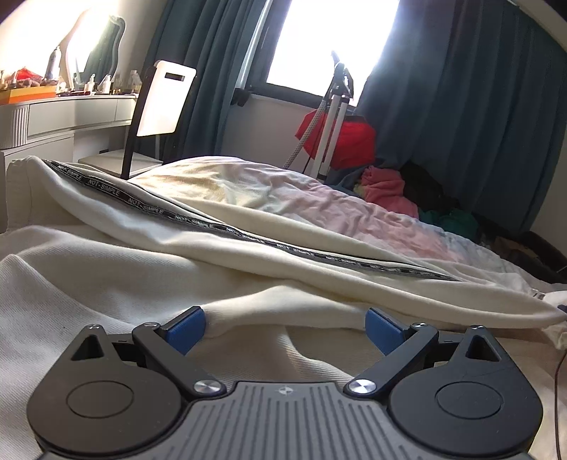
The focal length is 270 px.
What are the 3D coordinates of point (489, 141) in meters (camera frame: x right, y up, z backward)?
(1.354, 0.707, -1.279)

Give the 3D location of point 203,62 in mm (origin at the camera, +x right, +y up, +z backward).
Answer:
(-547, 1233, -1403)

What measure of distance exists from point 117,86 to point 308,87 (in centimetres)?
123.9

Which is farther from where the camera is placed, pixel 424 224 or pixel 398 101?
pixel 398 101

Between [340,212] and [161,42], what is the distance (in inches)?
76.19

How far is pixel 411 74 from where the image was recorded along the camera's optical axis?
1.199 m

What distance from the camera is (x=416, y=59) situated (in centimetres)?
114.8

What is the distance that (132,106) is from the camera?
105.8 cm

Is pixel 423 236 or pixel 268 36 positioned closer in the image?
pixel 423 236

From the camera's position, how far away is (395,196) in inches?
50.07

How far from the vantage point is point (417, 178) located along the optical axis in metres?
1.359

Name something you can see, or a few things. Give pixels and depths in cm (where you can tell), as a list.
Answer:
- chair (160,106): 101.6 cm
- dark curtains (461,106): 122.4 cm
- steamer stand (333,117)
- cream garment (106,269)
- white dresser (53,117)

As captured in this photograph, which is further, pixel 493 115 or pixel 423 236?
pixel 493 115

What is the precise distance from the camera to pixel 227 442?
0.043 meters

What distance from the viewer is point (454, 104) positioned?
4.049 ft

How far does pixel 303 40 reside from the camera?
1.377m

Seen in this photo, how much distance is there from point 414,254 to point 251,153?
144.2 centimetres

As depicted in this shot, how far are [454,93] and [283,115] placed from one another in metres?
1.121
